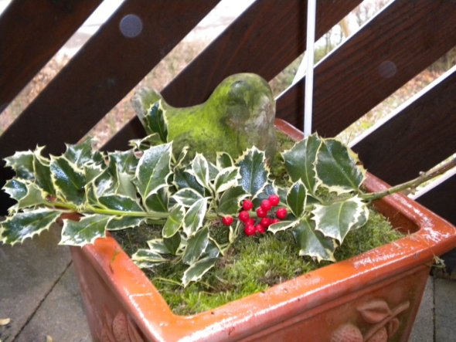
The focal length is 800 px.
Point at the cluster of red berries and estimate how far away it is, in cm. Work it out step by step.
Location: (260, 215)
Edges: (223, 224), (284, 208)
Apparent size = sqrt((284 - 223)^2 + (224 - 208)^2) = 63 px
Real size ≈ 6.5 cm
Depth = focal length * real size / apparent size = 800 * 6.5 / 63 = 82.5 cm
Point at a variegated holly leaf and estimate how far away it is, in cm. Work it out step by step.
Location: (153, 171)
Edges: (144, 204), (164, 143)
Apparent size = sqrt((164 - 144)^2 + (204 - 143)^2) = 64 px
Real size ≈ 6.5 cm
Depth = focal length * real size / apparent size = 800 * 6.5 / 64 = 81.2 cm
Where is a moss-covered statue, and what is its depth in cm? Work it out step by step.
Location: (216, 118)
Edges: (141, 121), (274, 115)
Apparent size = sqrt((274 - 141)^2 + (121 - 115)^2) = 133 px
Real size ≈ 15.0 cm
Depth = focal length * real size / apparent size = 800 * 15.0 / 133 = 90.2 cm
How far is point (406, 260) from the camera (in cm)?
78.5
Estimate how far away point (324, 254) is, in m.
0.778
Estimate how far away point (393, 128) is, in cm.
118.9
